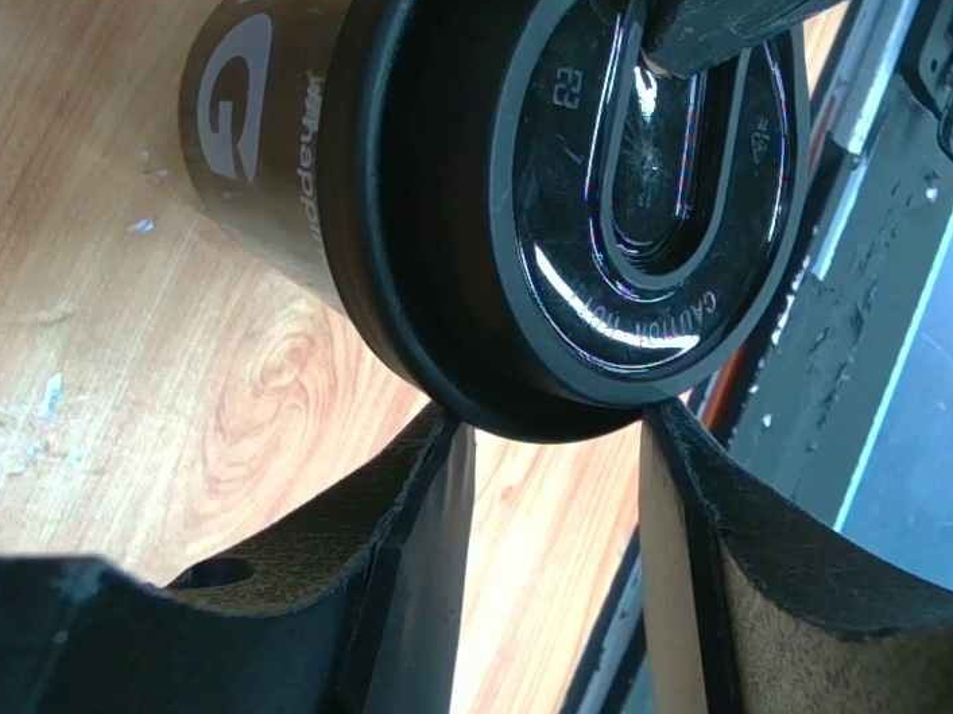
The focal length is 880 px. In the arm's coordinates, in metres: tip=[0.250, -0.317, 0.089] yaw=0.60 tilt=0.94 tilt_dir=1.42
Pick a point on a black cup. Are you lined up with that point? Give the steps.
Black cup: pixel (518, 196)
Spot straight below the gripper: (311, 315)
Gap right in the image ~ -0.027 m (as if seen from straight overhead; perspective puts the point's pixel right of the landing spot)
Gap up in the image ~ 0.042 m
Image right, in the arm's axes = (cos(yaw), sin(yaw)) = (cos(0.60), sin(0.60)) = (0.825, 0.565)
Image up, in the arm's axes = (-sin(yaw), cos(yaw)) = (-0.565, 0.825)
Move = gap right * image right + gap up * image up = -0.027 * (0.825, 0.565) + 0.042 * (-0.565, 0.825) = (-0.046, 0.019) m
Target = tip + move = (0.250, -0.317) + (-0.046, 0.019) = (0.204, -0.298) m
Distance to move = sqrt((-0.046)**2 + 0.019**2) = 0.050 m
Lined up (within 0.02 m)? 0.050 >= 0.02, so no
